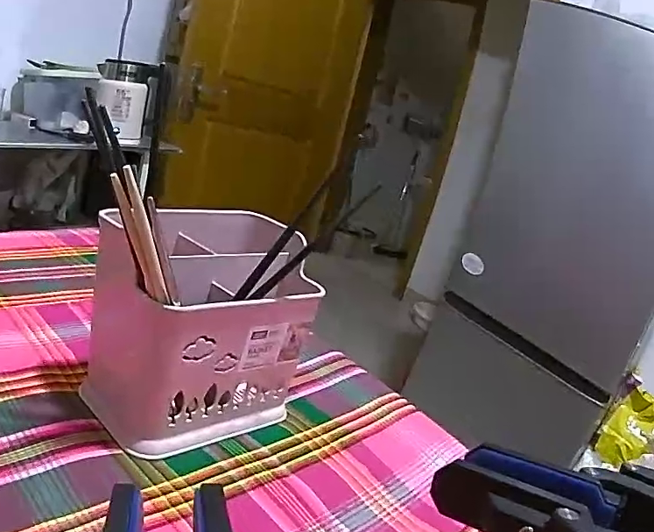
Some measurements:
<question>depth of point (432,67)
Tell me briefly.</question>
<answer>Measured from the camera, point (432,67) is 3.56 m away.</answer>
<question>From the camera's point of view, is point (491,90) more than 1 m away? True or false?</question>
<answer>true</answer>
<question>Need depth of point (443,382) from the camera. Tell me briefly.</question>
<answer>Point (443,382) lies at roughly 1.31 m from the camera.</answer>
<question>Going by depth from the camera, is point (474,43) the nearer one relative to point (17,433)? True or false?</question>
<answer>false</answer>
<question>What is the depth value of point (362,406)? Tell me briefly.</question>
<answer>Point (362,406) is at a depth of 0.48 m.</answer>
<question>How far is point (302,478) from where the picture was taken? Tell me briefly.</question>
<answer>Point (302,478) lies at roughly 0.36 m from the camera.</answer>
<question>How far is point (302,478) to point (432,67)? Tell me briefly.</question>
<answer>Measured point to point, point (302,478) and point (432,67) are 3.64 m apart.</answer>
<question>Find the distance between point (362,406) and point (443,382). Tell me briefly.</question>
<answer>The estimated distance from point (443,382) to point (362,406) is 0.89 m.</answer>
